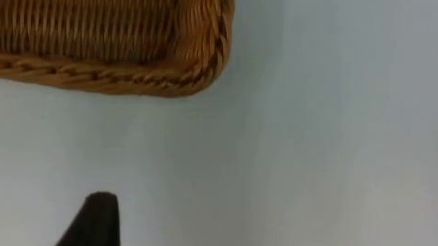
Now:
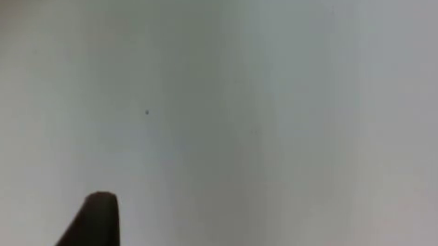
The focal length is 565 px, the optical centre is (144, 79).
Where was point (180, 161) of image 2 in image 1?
[172, 141]
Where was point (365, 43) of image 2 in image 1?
[349, 29]
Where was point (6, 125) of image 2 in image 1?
[3, 108]
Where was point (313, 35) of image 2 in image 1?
[300, 22]
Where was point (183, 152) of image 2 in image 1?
[174, 133]
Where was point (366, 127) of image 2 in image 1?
[350, 109]
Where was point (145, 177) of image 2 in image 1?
[138, 157]
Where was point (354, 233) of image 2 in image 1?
[339, 209]
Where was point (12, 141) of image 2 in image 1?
[9, 123]
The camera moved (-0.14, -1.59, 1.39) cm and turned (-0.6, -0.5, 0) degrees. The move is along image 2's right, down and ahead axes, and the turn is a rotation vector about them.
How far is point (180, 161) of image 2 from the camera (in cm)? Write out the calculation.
In image 1: (172, 141)
Lens distortion: small
Without the rotation = (172, 141) rotated by (0.6, 0.5, 0) degrees = (177, 135)
Disparity in y = 135 − 161 = -26 px
Pixels from centre = 135 − 79 = 56 px
Depth = (focal length × move down − pixels from centre × move ahead) ÷ disparity = (565 × (-1.59) − 56 × 1.39) ÷ (-26) = (-898.35 − 77.84) ÷ (-26) = -976.19 ÷ (-26) = 37.5 cm
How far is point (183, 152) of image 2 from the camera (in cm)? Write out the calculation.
In image 1: (174, 133)
Lens distortion: small
Without the rotation = (174, 133) rotated by (0.6, 0.5, 0) degrees = (179, 127)
Disparity in y = 127 − 152 = -25 px
Pixels from centre = 127 − 79 = 48 px
Depth = (focal length × move down − pixels from centre × move ahead) ÷ disparity = (565 × (-1.59) − 48 × 1.39) ÷ (-25) = (-898.35 − 66.72) ÷ (-25) = -965.07 ÷ (-25) = 38.6 cm
